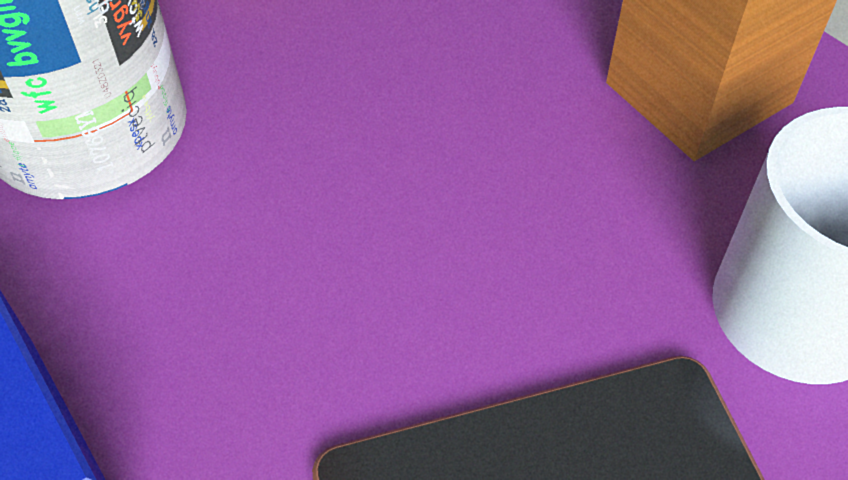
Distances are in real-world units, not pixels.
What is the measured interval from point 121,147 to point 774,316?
256 millimetres

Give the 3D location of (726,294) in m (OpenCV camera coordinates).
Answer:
(0.113, 0.020, 0.371)

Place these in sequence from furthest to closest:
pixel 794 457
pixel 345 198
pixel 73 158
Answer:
pixel 345 198
pixel 73 158
pixel 794 457

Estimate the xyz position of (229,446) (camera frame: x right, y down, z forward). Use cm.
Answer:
(-6.9, 7.3, 35.2)

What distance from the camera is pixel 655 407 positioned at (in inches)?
13.86

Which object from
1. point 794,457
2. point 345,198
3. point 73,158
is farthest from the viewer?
point 345,198

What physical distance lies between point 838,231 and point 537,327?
0.12 meters

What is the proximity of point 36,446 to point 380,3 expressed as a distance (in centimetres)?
28.4

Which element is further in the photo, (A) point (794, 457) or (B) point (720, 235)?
(B) point (720, 235)

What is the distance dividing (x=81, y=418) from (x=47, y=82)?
0.399 feet

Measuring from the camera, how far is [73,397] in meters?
0.36

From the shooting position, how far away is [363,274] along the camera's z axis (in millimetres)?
395

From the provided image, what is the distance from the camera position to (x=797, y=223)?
31.4cm

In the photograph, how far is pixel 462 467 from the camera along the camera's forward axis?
13.33 inches

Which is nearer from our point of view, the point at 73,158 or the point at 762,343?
the point at 762,343

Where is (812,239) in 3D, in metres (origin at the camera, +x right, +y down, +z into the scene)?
(0.121, 0.000, 0.312)

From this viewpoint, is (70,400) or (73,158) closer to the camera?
(70,400)

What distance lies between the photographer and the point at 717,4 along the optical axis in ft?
1.22

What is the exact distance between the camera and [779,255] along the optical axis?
328 mm

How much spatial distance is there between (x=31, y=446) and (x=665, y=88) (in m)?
0.28

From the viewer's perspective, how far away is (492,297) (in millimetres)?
389

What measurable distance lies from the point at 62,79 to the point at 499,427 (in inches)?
7.88

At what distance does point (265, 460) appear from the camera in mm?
349
